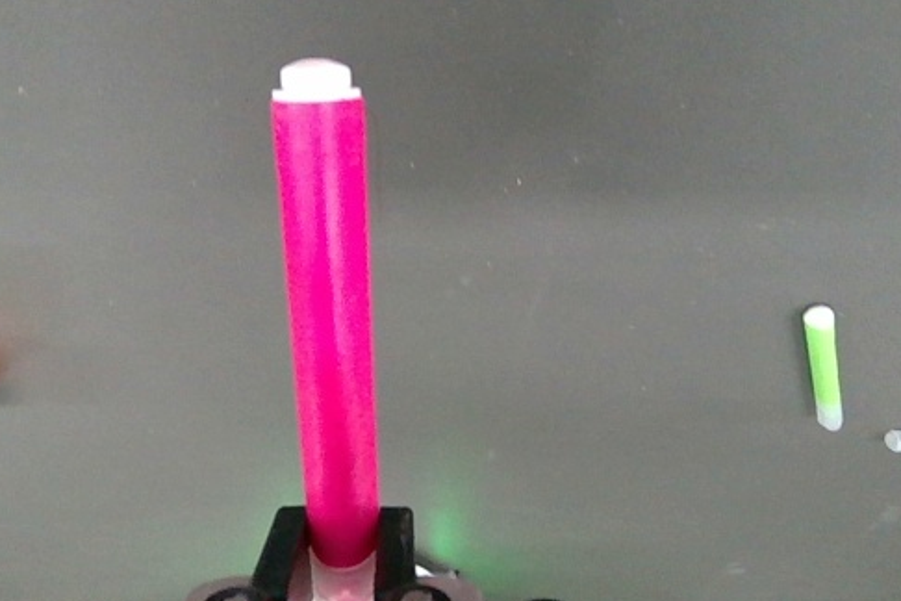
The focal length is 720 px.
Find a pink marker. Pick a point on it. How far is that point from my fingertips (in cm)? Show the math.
Where the fingertips would meet: at (346, 580), depth ≈ 16.4 cm
Pink marker: at (317, 106), depth ≈ 11.4 cm
Ahead = object depth - fingertip depth = 11.4 - 16.4 = -5.0 cm
Right of the fingertips ≈ -0.1 cm
Down from the fingertips ≈ -9.4 cm
Total distance = √(ahead² + right² + down²) = √((-5.0)² + (-0.1)² + (-9.4)²) = 10.6 cm
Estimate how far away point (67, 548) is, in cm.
64.2
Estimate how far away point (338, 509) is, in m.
0.14
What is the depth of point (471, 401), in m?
0.49
